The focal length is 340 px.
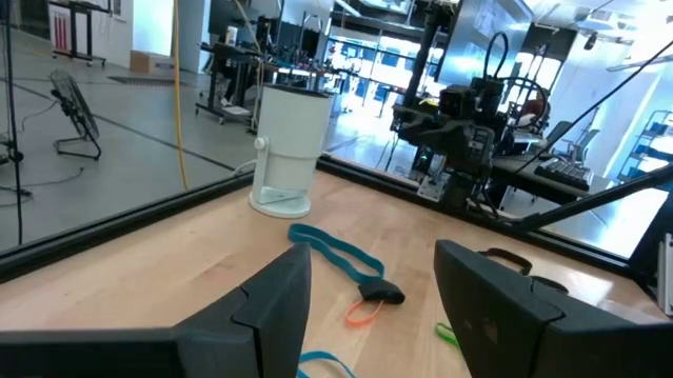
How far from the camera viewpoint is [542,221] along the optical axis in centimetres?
71.9

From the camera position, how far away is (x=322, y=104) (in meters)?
0.494

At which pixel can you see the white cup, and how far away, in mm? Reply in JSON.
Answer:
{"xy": [289, 148], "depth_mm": 501}

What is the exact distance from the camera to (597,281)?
60.3 cm

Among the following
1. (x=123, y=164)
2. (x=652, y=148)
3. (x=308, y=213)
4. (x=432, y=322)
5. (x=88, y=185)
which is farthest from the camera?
(x=652, y=148)

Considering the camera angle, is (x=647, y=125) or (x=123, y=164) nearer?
(x=123, y=164)

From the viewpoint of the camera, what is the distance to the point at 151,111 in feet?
12.315

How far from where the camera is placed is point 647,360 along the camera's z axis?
0.040 m

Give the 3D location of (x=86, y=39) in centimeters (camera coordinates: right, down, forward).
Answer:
(-330.7, -198.0, 451.6)

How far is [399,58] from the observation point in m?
4.018

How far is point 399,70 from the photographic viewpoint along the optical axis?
4059 millimetres

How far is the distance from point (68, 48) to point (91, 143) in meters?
2.856

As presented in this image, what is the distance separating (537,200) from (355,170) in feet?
2.356

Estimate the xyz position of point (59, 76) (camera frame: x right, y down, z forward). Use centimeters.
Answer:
(-198.1, -80.6, 243.8)

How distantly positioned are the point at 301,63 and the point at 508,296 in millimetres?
4347

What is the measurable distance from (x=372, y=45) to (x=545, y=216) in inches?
149.26

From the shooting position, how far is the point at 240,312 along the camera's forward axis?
2.47 inches

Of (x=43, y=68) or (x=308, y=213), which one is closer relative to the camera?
(x=308, y=213)
